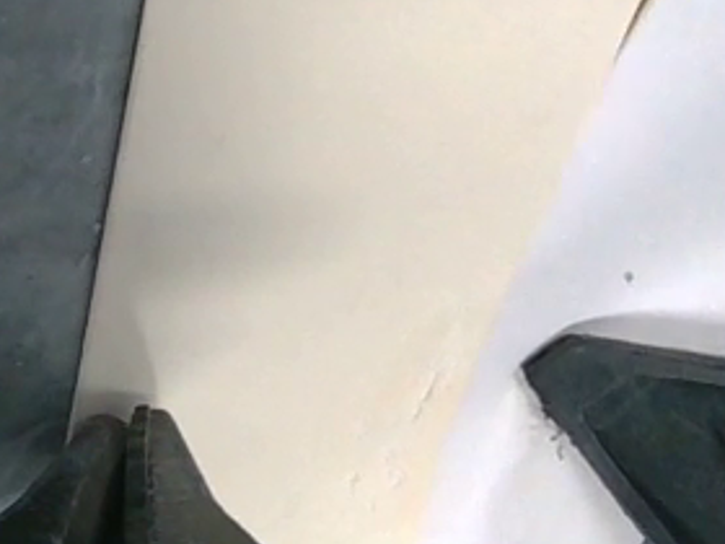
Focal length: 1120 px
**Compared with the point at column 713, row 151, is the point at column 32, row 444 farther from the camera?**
no

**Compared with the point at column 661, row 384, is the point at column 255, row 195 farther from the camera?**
no

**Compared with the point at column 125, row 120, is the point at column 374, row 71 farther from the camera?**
yes

